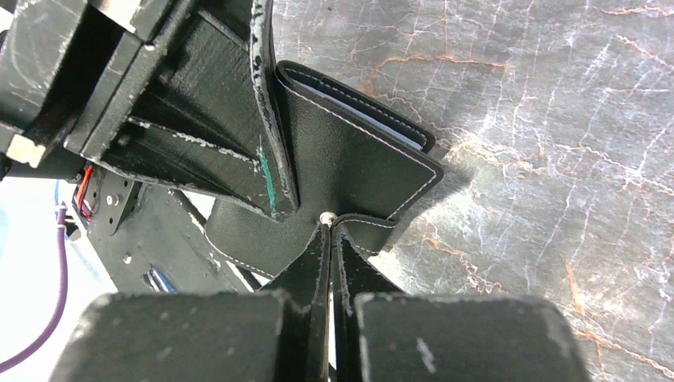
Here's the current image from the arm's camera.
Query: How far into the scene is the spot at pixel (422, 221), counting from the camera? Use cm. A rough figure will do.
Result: roughly 17cm
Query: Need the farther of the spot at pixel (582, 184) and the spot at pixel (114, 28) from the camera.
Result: the spot at pixel (582, 184)
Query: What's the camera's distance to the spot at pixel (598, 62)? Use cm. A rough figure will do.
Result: roughly 13cm
